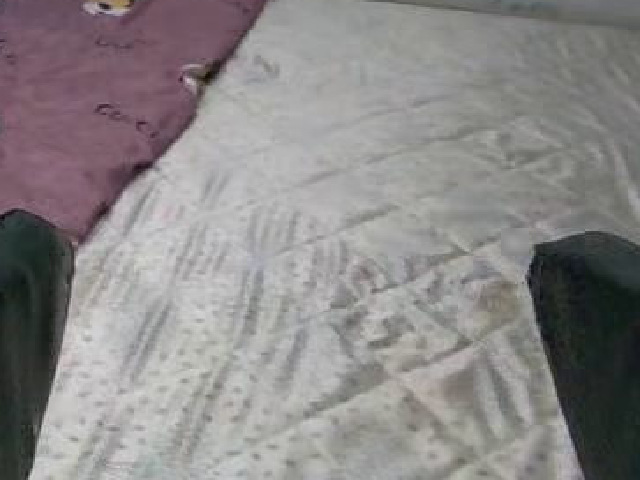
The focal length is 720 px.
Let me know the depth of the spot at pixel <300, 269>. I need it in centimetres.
68.7
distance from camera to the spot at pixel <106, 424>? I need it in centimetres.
51.7
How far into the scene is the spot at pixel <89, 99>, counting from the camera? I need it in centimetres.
88.4
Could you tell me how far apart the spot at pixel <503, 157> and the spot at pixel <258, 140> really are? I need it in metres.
0.299
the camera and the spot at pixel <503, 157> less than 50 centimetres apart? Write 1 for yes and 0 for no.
0
